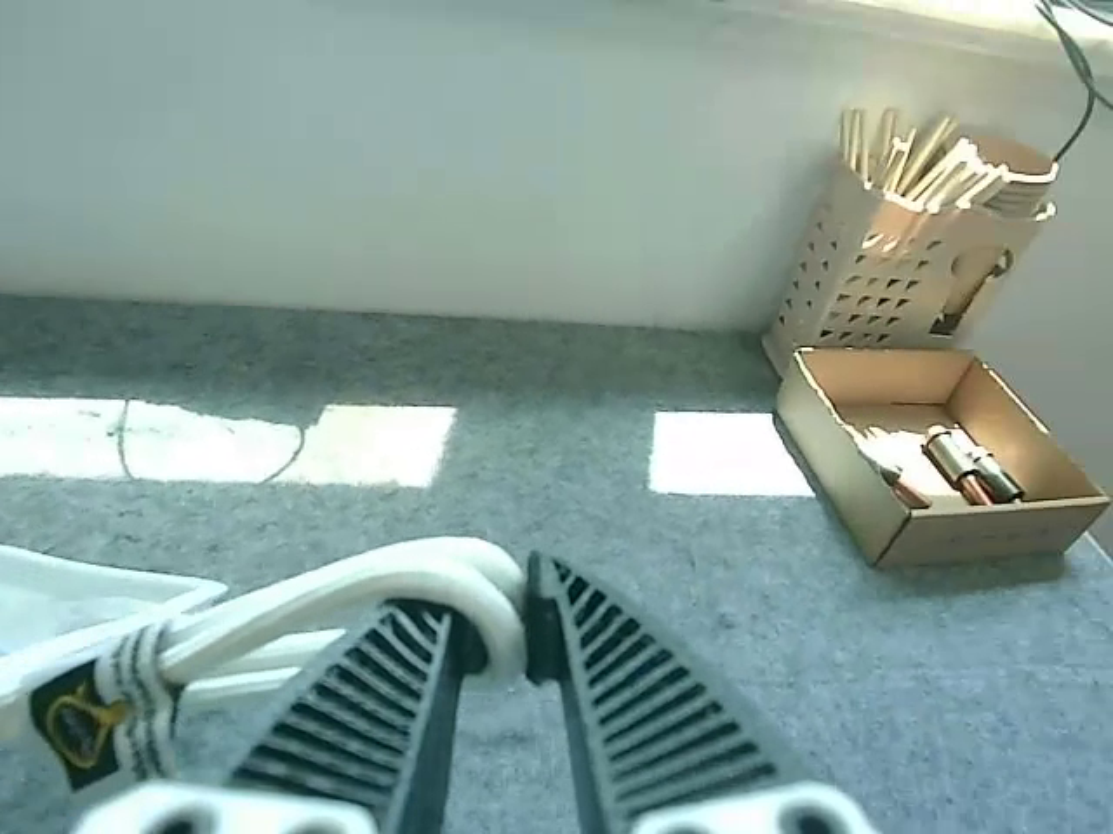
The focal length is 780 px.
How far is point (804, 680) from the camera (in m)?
0.40
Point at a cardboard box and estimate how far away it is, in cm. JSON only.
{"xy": [939, 452], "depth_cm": 54.7}
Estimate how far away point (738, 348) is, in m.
0.62
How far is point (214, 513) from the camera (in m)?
0.41
